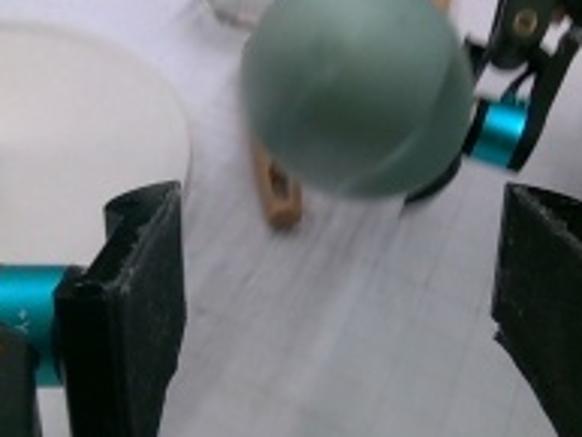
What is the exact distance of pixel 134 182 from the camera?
0.299m

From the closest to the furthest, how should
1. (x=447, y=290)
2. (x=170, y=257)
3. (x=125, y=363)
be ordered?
(x=125, y=363) < (x=170, y=257) < (x=447, y=290)

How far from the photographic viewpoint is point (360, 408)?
0.251m

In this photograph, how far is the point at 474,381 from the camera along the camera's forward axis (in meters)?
0.265

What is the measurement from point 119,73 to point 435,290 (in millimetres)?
199

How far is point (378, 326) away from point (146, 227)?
0.660ft

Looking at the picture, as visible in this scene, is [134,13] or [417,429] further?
[134,13]

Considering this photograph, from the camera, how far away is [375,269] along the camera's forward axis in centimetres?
29.6

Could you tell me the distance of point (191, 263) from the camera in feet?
0.939

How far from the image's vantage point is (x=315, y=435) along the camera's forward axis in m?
0.242

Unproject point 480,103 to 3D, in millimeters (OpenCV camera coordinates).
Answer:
(45, -27, 154)

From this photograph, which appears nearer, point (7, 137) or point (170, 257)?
point (170, 257)

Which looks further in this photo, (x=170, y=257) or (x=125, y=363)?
(x=170, y=257)

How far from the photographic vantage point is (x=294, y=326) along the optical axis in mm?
271

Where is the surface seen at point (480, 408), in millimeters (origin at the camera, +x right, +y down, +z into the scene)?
(74, 74, 258)

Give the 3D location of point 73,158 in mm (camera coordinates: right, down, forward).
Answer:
(-103, -29, 305)

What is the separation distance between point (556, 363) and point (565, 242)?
0.016 metres

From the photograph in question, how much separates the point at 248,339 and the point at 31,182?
0.401ft

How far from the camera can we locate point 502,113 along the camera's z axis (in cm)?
15.3

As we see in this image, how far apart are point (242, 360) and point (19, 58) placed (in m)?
0.209

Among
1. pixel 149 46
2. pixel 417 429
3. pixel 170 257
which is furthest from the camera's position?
pixel 149 46

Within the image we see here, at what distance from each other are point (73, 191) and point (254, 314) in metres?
0.099

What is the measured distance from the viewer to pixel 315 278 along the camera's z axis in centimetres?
28.9
